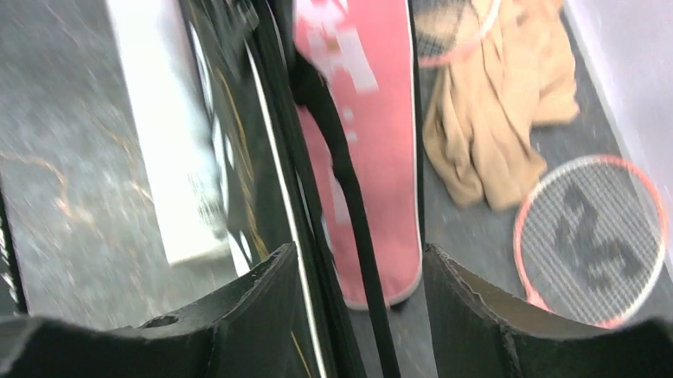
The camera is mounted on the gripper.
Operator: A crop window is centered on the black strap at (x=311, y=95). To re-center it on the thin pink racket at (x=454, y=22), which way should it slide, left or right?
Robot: right
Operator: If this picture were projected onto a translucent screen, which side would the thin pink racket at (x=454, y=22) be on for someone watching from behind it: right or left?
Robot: left
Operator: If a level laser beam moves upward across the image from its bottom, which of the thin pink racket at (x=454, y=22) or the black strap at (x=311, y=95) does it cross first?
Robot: the black strap
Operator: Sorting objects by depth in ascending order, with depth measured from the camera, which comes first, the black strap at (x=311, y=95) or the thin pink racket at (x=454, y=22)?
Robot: the black strap
